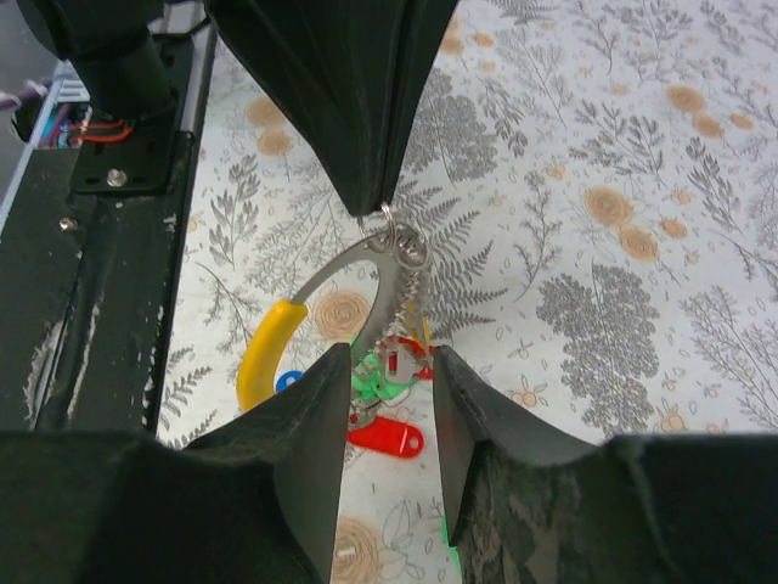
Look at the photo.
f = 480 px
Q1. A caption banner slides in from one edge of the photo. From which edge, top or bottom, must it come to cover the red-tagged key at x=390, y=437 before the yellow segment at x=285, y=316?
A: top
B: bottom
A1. B

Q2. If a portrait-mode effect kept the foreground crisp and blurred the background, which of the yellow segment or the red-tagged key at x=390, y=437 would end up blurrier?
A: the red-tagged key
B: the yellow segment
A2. A

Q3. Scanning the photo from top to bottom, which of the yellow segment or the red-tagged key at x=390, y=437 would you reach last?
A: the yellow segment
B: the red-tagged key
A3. B

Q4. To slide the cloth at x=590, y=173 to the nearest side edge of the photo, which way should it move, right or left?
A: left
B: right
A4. B

